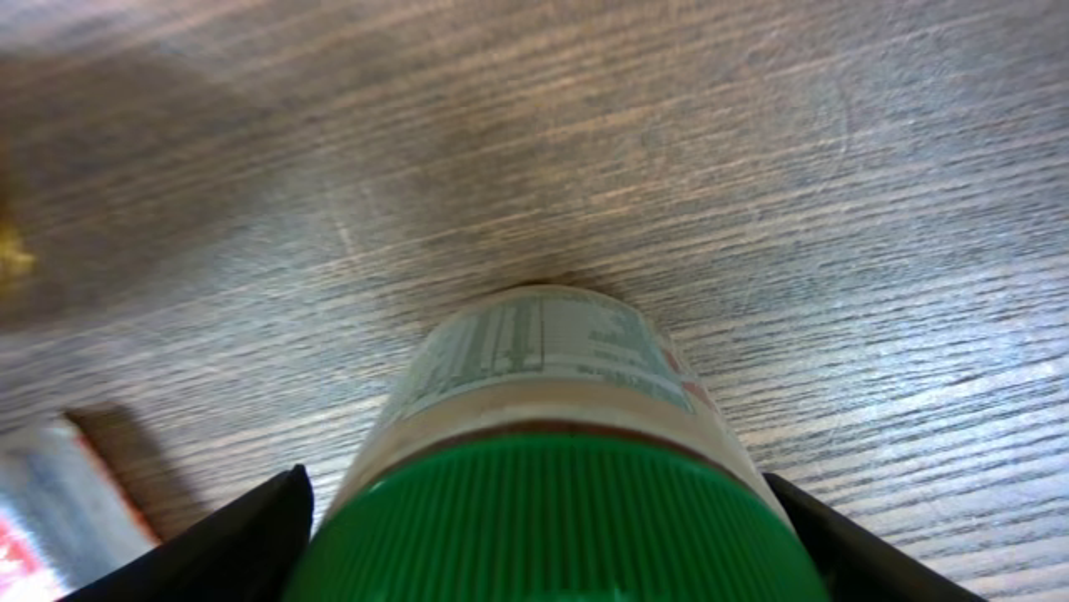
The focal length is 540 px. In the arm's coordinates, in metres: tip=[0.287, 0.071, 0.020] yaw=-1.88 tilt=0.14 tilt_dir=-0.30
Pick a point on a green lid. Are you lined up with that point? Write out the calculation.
Green lid: pixel (525, 517)
Spot straight below the gripper: (529, 410)
Offset right in the image ≈ 0.000 m
Offset up in the image ≈ 0.023 m (measured in the arm's xy plane; from this camera angle, the point appears below the landing spot)
Image right, in the arm's axes = (cos(yaw), sin(yaw)) = (cos(-1.88), sin(-1.88)) = (-0.304, -0.953)
Image up, in the arm's axes = (-sin(yaw), cos(yaw)) = (0.953, -0.304)
Move = offset right × image right + offset up × image up = 0.000 × (-0.304, -0.953) + 0.023 × (0.953, -0.304) = (0.022, -0.007) m
Goal = tip + move = (0.287, 0.071) + (0.022, -0.007) = (0.309, 0.064) m
Distance to move = √(0.022² + (-0.007)²) = 0.023 m
Lined up (within 0.02 m)? 0.023 ≥ 0.02, so no
